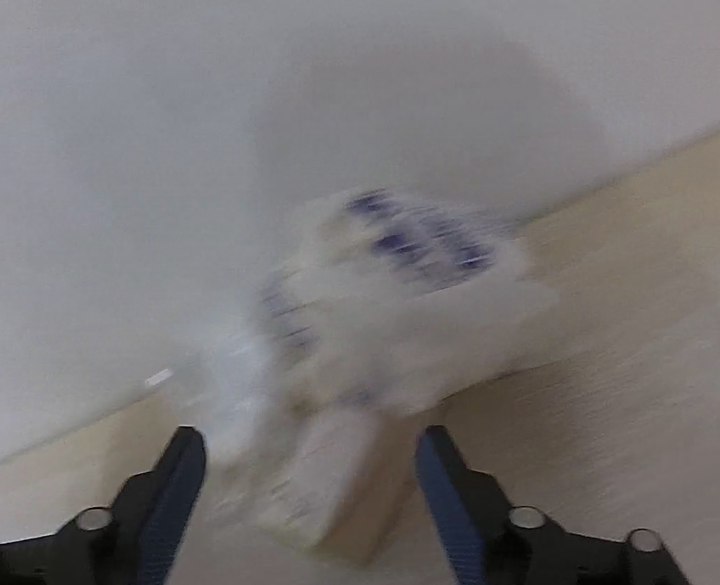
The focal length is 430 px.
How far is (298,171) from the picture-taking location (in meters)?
0.278

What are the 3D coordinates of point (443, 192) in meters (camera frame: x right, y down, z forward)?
(0.063, -0.075, 0.314)

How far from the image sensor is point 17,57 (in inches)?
6.73

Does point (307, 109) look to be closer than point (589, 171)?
Yes

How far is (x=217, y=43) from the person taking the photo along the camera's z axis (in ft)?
0.699

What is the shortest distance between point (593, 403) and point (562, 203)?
188 millimetres

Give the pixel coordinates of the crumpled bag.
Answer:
(405, 301)

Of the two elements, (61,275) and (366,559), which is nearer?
(366,559)

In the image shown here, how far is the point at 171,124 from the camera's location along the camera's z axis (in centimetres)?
23.4

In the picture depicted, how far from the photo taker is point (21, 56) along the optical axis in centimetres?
17.1

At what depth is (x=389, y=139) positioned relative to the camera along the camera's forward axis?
27.9cm

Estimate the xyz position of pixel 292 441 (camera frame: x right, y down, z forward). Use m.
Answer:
(-0.043, 0.098, 0.272)

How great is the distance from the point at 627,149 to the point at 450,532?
373 mm

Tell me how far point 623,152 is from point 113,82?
39.8cm

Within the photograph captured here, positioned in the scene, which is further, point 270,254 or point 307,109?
point 270,254

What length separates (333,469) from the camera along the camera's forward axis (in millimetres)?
197

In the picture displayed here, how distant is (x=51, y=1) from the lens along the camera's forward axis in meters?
0.159

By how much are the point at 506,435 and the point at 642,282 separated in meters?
0.145
